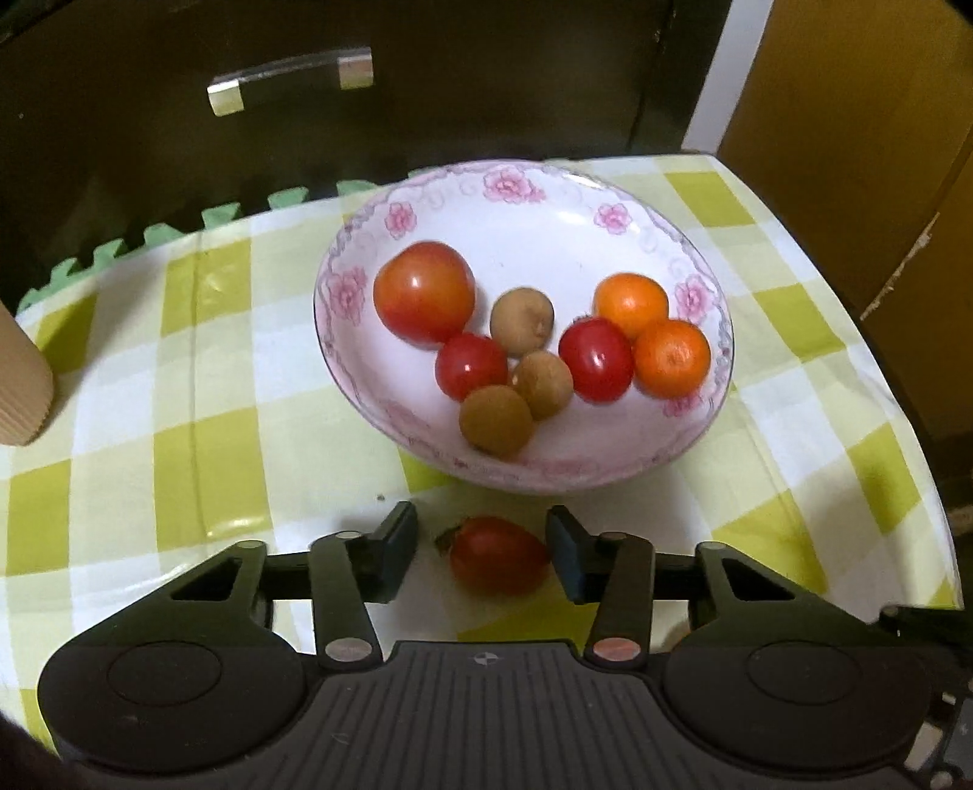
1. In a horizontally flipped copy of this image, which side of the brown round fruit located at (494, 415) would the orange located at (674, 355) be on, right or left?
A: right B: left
B
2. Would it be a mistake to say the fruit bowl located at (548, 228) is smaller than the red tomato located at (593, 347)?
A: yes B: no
A
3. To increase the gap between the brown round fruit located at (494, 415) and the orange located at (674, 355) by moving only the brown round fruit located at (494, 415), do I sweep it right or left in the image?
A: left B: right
A
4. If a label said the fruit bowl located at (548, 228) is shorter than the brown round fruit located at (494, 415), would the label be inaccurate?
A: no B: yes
B
